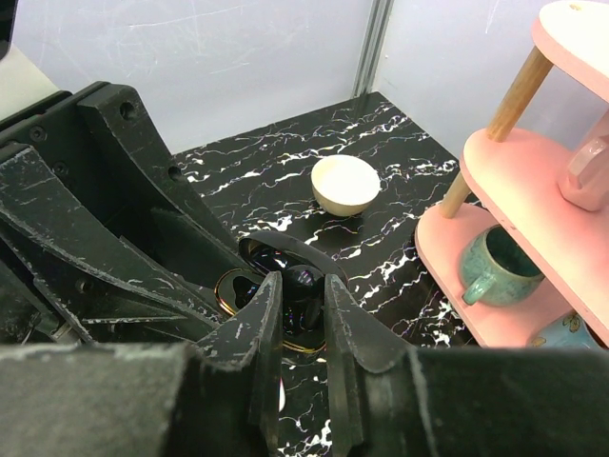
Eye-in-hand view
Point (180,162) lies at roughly sixty-eight centimetres from the camera.
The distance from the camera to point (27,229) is twelve centimetres.
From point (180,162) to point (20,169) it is fifty-nine centimetres.
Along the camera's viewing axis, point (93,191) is sixteen centimetres out.
